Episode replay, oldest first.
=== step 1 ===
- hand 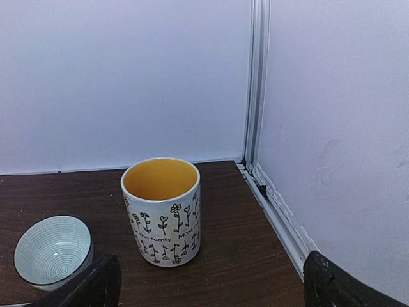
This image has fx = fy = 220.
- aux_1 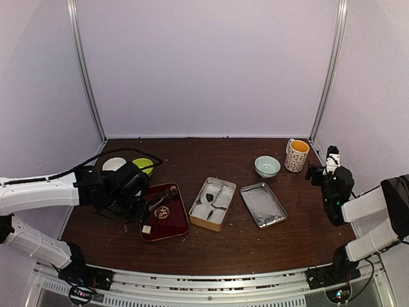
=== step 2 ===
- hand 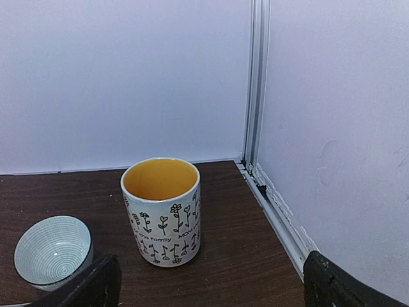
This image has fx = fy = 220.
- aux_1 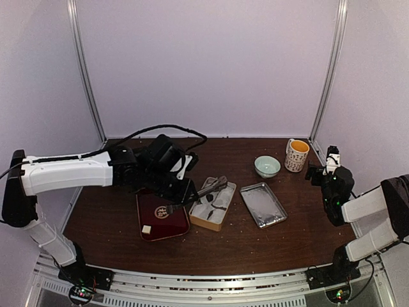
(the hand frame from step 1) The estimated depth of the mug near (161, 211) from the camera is 201 mm.
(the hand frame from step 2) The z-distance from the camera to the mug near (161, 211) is 201 mm.
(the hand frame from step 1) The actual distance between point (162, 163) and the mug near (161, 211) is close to 81 mm.
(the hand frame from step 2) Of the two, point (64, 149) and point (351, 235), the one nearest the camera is point (351, 235).
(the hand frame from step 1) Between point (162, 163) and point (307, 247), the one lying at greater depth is point (307, 247).
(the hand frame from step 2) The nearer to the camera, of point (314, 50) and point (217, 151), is point (314, 50).
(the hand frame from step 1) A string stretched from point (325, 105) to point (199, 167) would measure 299 mm.
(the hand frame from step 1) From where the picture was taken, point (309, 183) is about 328 mm away.
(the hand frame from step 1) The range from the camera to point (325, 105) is 273 mm.
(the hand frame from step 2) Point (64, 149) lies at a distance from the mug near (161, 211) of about 395 mm.
